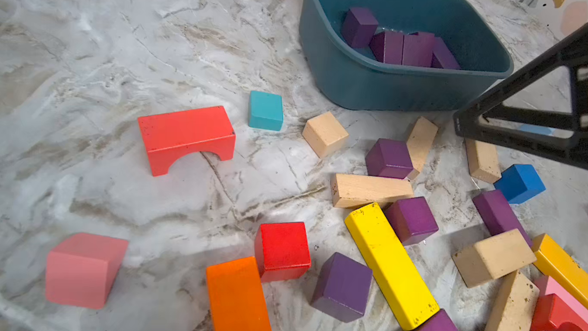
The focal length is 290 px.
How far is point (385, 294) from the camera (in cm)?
21.3
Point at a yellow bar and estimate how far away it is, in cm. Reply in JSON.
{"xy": [413, 304], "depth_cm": 20.6}
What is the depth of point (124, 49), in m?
0.249
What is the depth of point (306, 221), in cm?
22.6
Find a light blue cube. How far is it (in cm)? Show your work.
Pixel: (266, 103)
Edges: (264, 129), (268, 93)
Size in pixels = √((268 − 264)² + (129 − 93)²) = 36 px
True size ≈ 3.1 cm
Distance = focal length × true size / size in pixels = 290 × 3.1 / 36 = 25.0 cm
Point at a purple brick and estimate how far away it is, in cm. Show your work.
Pixel: (410, 216)
Edges: (394, 229), (430, 208)
Size in pixels = √((430 − 394)² + (229 − 208)²) = 42 px
True size ≈ 3.3 cm
Distance = focal length × true size / size in pixels = 290 × 3.3 / 42 = 22.8 cm
